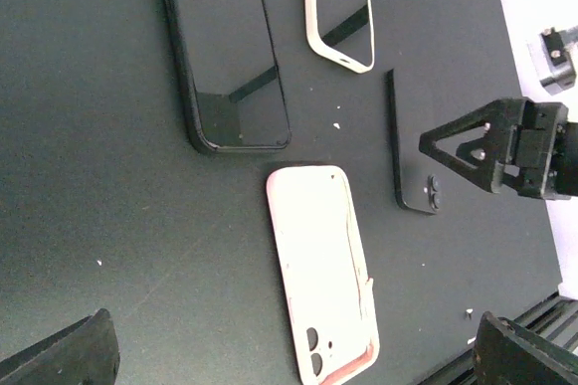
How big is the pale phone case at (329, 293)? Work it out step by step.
Real span ~ 15.5 cm
Opposite edges: (306, 166), (346, 381)
Span in pixels = sqrt((346 - 306)**2 + (381 - 166)**2) = 219 px
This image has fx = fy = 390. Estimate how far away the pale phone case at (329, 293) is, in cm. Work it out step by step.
Depth = focal length * real span / span in pixels = 390 * 15.5 / 219 = 27.6 cm
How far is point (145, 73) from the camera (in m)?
0.221
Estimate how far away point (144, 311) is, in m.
0.199
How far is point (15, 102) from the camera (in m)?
0.177
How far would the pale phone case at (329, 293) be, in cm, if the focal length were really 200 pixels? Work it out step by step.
Depth = focal length * real span / span in pixels = 200 * 15.5 / 219 = 14.2 cm
